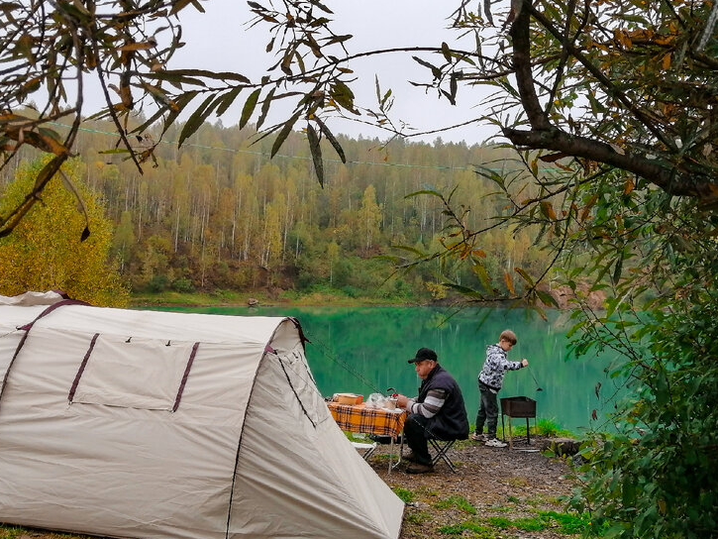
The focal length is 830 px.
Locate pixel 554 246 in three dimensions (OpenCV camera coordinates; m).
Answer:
(0.55, -0.07, 2.29)

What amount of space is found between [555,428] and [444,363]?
63.9ft

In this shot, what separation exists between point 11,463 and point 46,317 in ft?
3.30

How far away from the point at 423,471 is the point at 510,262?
6.36 meters

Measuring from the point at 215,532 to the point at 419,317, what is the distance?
36858mm

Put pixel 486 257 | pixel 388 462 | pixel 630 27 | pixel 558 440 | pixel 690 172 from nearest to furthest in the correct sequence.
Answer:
pixel 690 172, pixel 486 257, pixel 630 27, pixel 388 462, pixel 558 440

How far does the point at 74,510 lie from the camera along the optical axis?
533 cm

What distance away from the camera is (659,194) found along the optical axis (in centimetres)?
217

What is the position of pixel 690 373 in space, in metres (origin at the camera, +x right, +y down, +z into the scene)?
(0.99, 0.31, 2.44)

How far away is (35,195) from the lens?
84cm

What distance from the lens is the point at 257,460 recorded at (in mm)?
5324

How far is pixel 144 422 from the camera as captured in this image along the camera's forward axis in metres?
5.41

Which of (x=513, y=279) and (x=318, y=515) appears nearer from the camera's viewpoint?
(x=513, y=279)

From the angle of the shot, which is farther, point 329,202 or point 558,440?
point 329,202

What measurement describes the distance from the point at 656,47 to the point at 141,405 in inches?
178

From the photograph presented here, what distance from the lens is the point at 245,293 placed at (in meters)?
46.1

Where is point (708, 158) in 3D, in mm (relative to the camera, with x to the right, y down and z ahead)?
(576, -184, 1333)

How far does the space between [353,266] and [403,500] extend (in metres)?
40.6

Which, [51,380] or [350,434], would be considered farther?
[350,434]

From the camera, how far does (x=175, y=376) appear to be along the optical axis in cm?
552

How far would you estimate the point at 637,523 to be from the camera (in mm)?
2528

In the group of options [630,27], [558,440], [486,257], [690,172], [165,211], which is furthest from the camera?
[165,211]

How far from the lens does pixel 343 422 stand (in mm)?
8221
